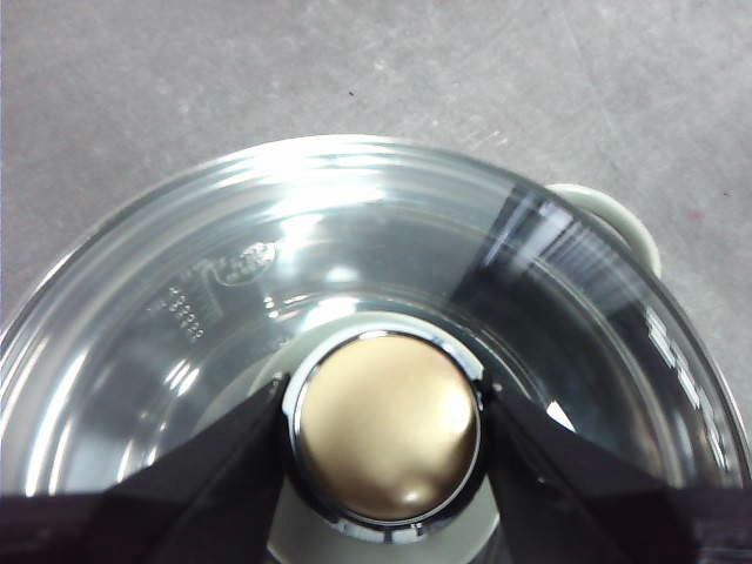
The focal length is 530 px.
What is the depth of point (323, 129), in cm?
39.7
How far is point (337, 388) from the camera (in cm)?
11.1
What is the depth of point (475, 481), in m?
0.11
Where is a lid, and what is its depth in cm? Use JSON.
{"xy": [286, 240], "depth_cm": 19.8}
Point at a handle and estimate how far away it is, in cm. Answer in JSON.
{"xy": [599, 205], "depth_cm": 24.6}
